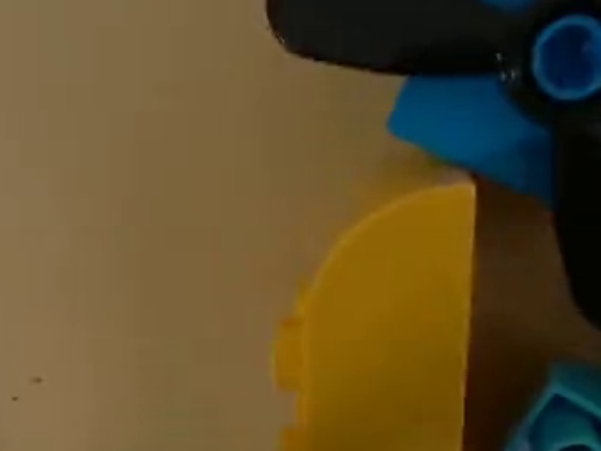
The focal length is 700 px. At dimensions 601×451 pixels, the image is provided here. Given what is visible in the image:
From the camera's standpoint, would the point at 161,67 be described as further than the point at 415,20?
Yes

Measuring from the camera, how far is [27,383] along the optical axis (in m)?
0.127

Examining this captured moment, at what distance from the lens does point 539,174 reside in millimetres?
89

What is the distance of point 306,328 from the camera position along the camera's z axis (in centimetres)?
8.5

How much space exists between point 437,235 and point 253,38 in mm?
46

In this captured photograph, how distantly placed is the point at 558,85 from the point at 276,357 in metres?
0.049

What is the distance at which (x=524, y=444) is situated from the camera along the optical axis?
98 millimetres

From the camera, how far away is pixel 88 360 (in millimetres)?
124

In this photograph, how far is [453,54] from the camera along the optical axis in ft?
0.267

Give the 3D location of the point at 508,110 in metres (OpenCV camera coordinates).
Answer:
(0.026, -0.014, 0.087)

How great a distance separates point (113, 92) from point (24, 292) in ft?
0.126

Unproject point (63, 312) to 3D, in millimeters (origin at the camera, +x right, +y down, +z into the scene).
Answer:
(-41, 15, 122)

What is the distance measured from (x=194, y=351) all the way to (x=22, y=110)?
0.048 metres

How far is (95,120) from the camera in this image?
0.375ft

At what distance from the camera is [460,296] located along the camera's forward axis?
0.080m

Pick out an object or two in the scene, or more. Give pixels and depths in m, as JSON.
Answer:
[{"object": "black propeller", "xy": [591, 51], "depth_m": 0.077}, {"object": "curved yellow block", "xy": [389, 410], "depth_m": 0.084}]

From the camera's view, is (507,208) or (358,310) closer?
(358,310)
